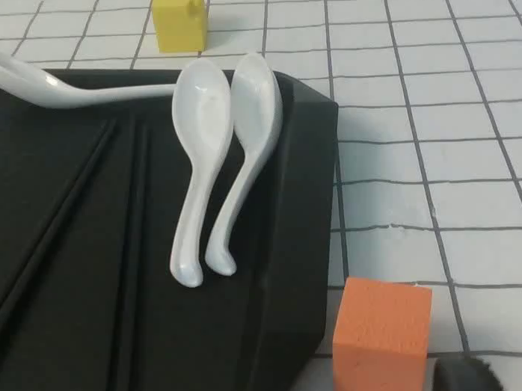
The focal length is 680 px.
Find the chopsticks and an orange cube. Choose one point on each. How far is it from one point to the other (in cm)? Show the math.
Chopsticks: at (16, 285), depth ≈ 34.7 cm
Orange cube: at (383, 342), depth ≈ 25.9 cm
Gap in the image plane ≈ 17.3 cm
Depth gap = 34.7 - 25.9 = 8.8 cm
Total distance = √(gap in the image plane² + depth gap²) = √(17.3² + 8.8²) = 19.4 cm
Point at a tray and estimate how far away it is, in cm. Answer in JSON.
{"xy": [219, 337], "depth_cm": 31.3}
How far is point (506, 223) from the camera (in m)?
0.37
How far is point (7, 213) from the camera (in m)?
0.40
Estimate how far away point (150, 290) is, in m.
0.34
